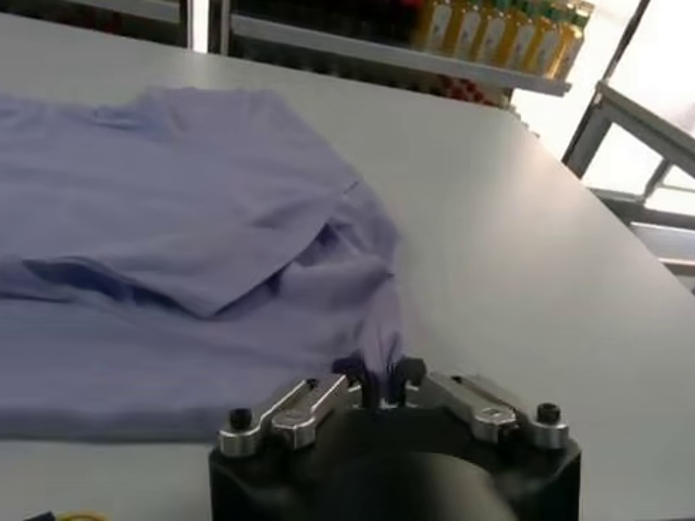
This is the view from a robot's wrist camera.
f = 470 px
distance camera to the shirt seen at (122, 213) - 31 centimetres
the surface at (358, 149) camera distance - 48 centimetres
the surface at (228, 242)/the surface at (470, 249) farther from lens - the surface at (470, 249)
